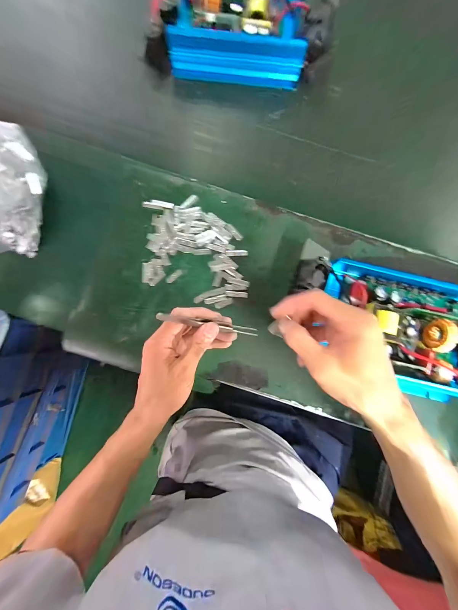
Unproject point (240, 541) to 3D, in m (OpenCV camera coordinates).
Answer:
(0.013, 0.272, 0.264)

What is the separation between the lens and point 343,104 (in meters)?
1.02

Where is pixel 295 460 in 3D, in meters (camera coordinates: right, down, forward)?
(0.119, 0.277, 0.409)

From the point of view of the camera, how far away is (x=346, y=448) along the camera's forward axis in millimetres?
483

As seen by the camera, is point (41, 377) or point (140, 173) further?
point (41, 377)

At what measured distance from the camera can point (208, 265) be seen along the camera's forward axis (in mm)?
347

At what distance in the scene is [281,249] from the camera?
349mm

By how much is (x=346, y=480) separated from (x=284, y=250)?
0.97 m

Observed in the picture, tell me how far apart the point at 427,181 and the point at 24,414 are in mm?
1937

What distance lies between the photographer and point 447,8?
71.3 cm

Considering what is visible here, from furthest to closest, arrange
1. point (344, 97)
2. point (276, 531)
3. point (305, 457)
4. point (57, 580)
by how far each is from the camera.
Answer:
point (344, 97) → point (305, 457) → point (276, 531) → point (57, 580)

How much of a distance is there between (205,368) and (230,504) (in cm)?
18.2

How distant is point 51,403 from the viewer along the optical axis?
73.1 cm

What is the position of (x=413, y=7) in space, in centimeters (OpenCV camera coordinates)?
(61.7, -99.8, 76.7)

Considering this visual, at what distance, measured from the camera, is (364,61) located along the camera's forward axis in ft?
2.96

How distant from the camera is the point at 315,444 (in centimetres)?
45.9

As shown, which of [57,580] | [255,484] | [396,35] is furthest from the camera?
[396,35]

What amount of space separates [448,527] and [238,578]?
202 millimetres

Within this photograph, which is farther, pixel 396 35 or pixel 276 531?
pixel 396 35

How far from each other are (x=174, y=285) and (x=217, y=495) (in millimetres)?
304

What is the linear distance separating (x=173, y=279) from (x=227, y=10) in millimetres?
433

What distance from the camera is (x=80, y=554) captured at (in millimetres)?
248

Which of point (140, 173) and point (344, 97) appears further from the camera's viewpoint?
point (344, 97)
